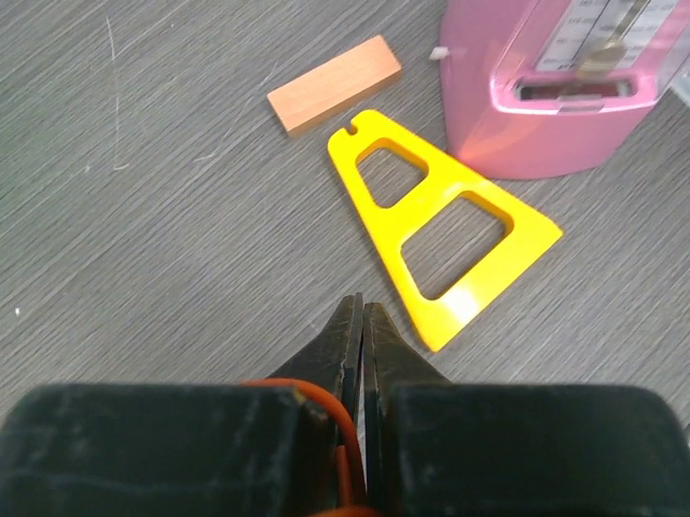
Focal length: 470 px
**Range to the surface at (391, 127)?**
0.257 meters or so.

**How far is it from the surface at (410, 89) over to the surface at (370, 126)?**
Somewhere around 0.041 meters.

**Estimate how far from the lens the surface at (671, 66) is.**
Around 0.195 meters.

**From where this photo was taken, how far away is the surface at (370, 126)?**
Depth: 0.257 meters.

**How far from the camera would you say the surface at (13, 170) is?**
The surface at (13, 170) sits about 0.276 meters away.

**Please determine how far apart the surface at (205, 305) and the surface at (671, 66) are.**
approx 0.254 meters

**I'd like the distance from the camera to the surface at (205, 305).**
The depth is 0.261 meters.

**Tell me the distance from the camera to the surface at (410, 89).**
Close to 0.275 meters.

